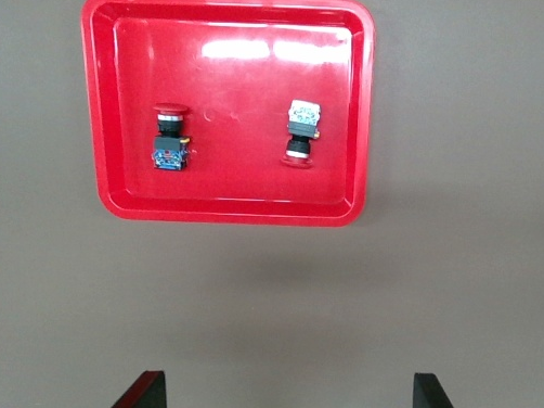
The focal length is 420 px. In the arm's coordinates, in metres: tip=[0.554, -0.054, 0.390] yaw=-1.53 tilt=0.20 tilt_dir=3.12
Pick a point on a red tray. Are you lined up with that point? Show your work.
Red tray: pixel (229, 175)
Going straight down, the gripper lands at: (313, 182)
Gap right in the picture ≈ -0.110 m
Gap up in the picture ≈ 0.011 m
Picture right, in the arm's axes = (cos(yaw), sin(yaw)) = (cos(-1.53), sin(-1.53)) = (0.041, -0.999)
Picture up, in the arm's axes = (-sin(yaw), cos(yaw)) = (0.999, 0.041)
Move = gap right × picture right + gap up × picture up = -0.110 × (0.041, -0.999) + 0.011 × (0.999, 0.041) = (0.006, 0.110) m
New position = tip + move = (0.554, -0.054) + (0.006, 0.110) = (0.560, 0.056) m
Distance to move = √(0.006² + 0.110²) = 0.110 m
Lined up (within 0.02 m)? 0.110 ≥ 0.02, so no
